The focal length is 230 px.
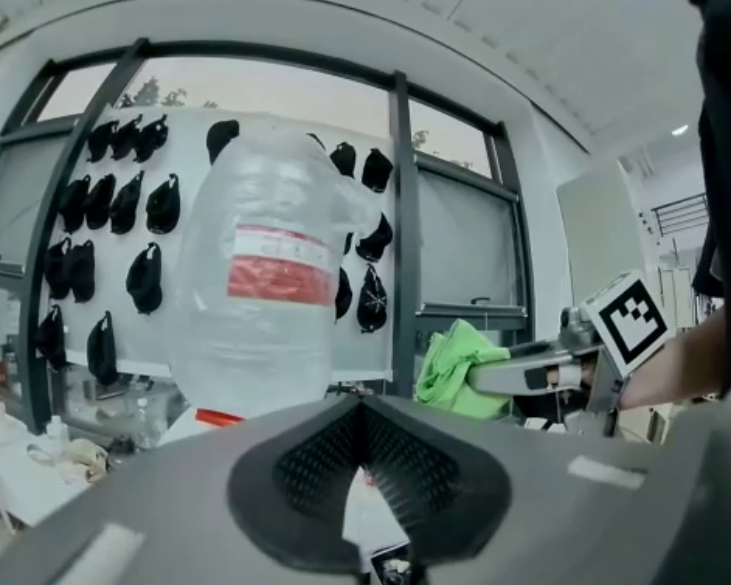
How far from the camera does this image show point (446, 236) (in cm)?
114.4

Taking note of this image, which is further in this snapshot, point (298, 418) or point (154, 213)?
point (154, 213)

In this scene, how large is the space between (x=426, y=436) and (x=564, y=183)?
1712 millimetres

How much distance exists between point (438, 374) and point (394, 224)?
2.991 feet

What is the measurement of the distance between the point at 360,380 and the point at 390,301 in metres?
0.37

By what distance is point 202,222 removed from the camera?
0.926 feet

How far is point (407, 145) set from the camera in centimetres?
110.7

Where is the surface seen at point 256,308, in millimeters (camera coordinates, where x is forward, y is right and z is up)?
(278, -137, -21)

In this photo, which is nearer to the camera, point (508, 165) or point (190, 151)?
point (190, 151)

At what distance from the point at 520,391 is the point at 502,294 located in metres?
1.23

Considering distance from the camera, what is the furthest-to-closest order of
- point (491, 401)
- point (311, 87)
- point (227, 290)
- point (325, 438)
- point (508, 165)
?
point (508, 165) → point (311, 87) → point (227, 290) → point (491, 401) → point (325, 438)

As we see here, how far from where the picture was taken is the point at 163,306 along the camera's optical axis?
2.423 feet

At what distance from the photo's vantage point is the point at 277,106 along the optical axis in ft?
3.27

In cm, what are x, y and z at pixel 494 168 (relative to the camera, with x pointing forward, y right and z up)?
(153.8, 99.8, 94.2)

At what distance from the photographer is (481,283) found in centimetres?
119.2

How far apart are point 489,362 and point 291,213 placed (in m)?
0.31

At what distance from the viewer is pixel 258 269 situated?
28.3cm

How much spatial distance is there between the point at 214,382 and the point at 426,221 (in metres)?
1.09

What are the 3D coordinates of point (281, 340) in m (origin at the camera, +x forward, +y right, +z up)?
(0.291, -0.108, -0.063)

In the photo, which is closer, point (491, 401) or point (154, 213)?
point (491, 401)

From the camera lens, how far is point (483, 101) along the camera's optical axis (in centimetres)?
134.1

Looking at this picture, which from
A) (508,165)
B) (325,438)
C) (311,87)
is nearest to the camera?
(325,438)

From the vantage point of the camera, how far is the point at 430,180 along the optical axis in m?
1.16
